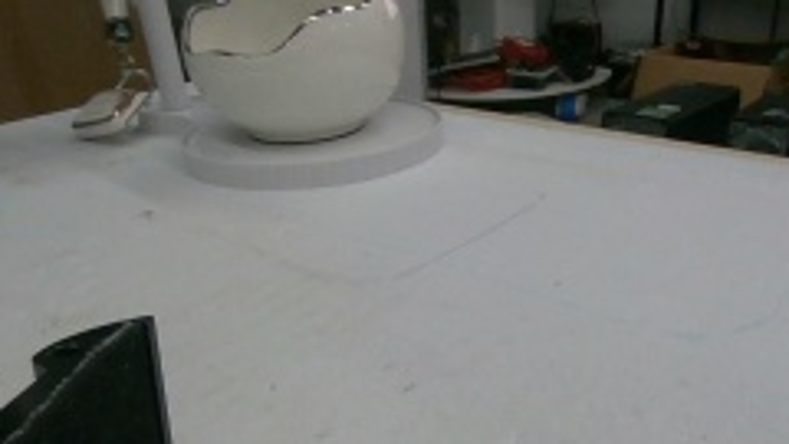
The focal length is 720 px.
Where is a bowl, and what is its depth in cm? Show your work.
Position in the image: (297, 44)
Opposite edges: (206, 101), (397, 5)
Span in the image = √((397 - 206)² + (101 - 5)²) = 214 px
Actual span ≈ 12.4 cm
Depth = focal length · actual span / span in the image = 720 · 12.4 / 214 = 41.7 cm
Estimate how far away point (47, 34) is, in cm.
137.5
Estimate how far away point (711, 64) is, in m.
2.392
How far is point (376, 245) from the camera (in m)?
0.325
